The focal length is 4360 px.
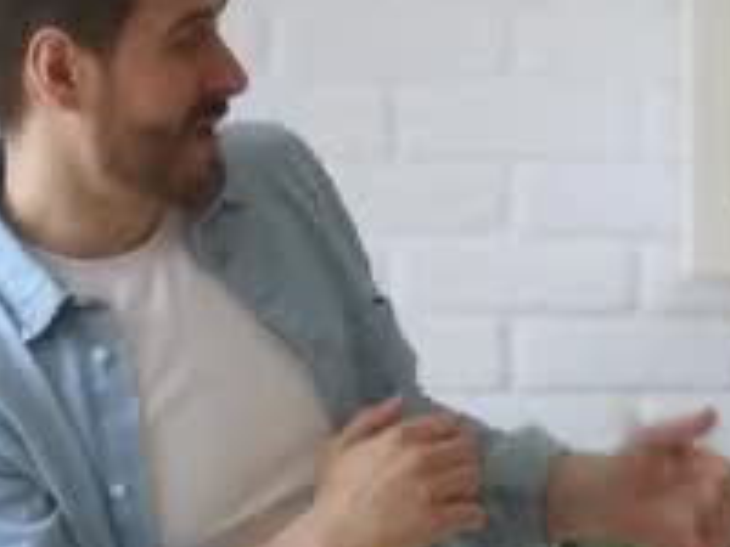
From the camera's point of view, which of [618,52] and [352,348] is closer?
[352,348]

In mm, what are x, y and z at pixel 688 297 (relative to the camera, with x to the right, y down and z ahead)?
(366, 27, 4934)

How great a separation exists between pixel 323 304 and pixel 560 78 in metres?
1.12

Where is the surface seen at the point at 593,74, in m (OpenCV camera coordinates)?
(0.26, -0.22, 4.92)

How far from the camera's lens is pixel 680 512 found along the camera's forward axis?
3.61 metres

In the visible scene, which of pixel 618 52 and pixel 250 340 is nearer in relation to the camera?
pixel 250 340

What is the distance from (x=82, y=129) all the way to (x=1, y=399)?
11.1 inches

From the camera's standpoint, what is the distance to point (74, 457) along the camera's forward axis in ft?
12.1

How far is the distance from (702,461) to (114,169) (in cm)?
58

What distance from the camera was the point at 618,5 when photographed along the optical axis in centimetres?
491

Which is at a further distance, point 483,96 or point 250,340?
point 483,96

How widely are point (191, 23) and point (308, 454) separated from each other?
40cm

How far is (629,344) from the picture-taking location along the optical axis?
16.2 feet

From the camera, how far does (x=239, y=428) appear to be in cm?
377

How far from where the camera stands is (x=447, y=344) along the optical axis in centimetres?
493

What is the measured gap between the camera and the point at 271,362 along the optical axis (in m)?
3.80

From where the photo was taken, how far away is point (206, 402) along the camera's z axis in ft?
12.3

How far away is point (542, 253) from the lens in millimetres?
4926

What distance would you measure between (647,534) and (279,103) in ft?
4.49

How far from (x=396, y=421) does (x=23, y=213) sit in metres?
0.45

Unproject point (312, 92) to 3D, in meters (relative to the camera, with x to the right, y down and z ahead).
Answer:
(-0.06, -0.20, 4.92)
